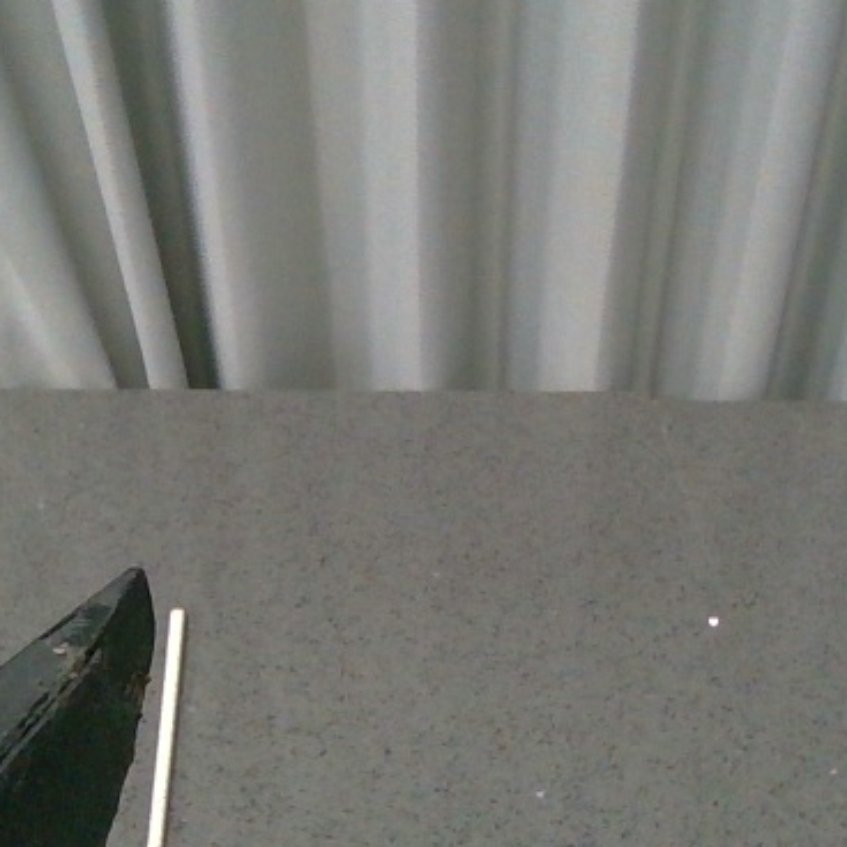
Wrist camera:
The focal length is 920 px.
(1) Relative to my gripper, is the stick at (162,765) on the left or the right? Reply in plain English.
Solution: To line up with the stick at (162,765), the gripper must shift left.
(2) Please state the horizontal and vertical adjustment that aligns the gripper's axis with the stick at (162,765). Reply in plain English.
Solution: The in-plane displacement from the gripper axis to the stick at (162,765) amounts to 13.4 centimeters to the left and 28.5 centimeters down.
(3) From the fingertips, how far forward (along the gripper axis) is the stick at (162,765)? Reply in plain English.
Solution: The along-axis distance from the fingertips to the stick at (162,765) works out to 19.6 centimeters.
